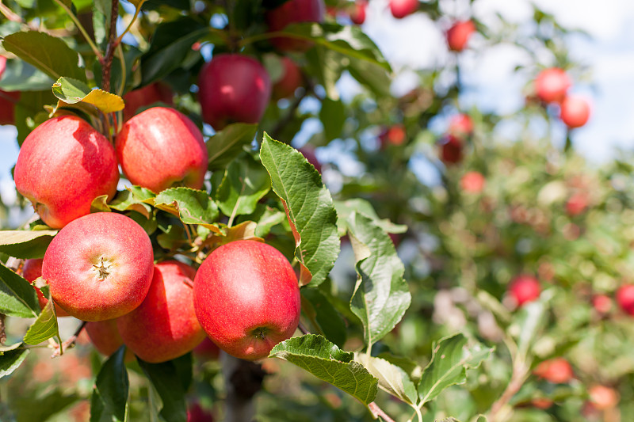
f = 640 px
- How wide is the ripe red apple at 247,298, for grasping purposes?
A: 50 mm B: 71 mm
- B
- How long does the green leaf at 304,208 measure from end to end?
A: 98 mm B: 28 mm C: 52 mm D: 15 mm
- A
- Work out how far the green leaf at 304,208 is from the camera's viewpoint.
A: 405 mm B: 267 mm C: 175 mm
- A
